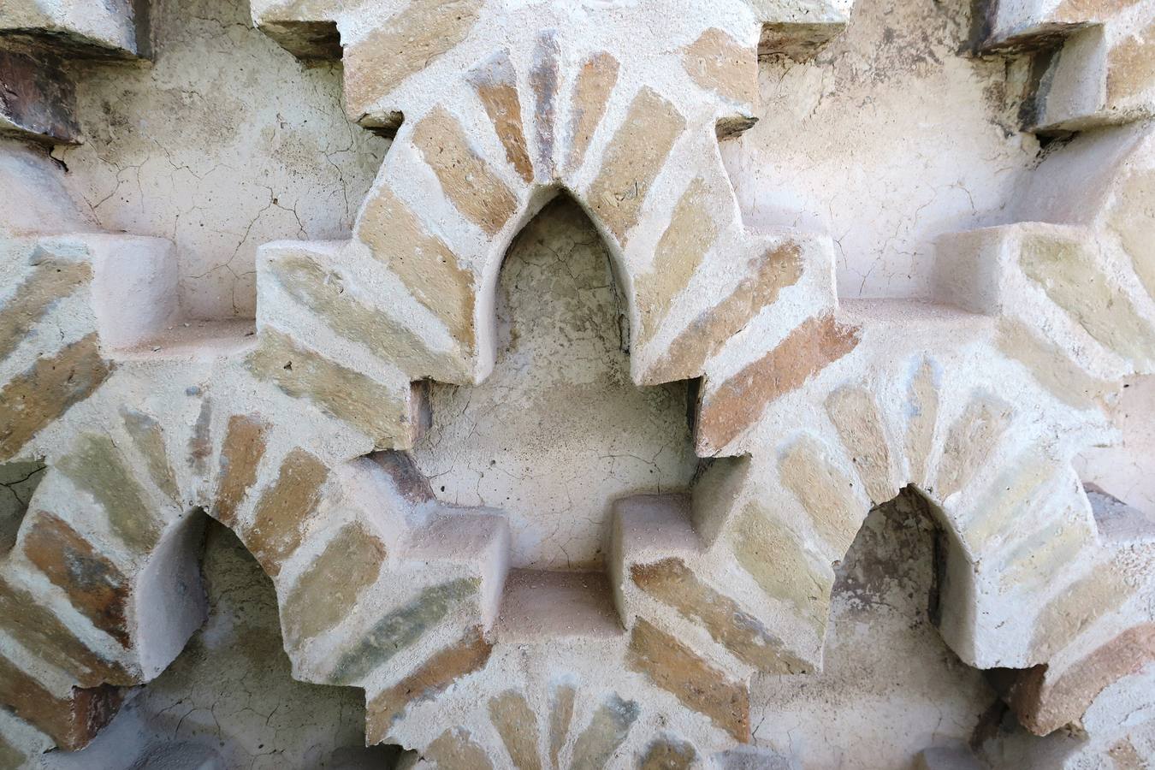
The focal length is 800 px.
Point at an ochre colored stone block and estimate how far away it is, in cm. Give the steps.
Pixel: (373, 321)
Opposite edges: (269, 268), (468, 367)
Apparent size = √((468 - 269)² + (367 - 268)²) = 222 px
Physical size ≈ 23.0 cm
Distance from the camera = focal length · physical size / apparent size = 800 · 23.0 / 222 = 82.9 cm
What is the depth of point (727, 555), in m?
0.881
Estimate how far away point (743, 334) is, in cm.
83.7
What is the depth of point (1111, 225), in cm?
83.5
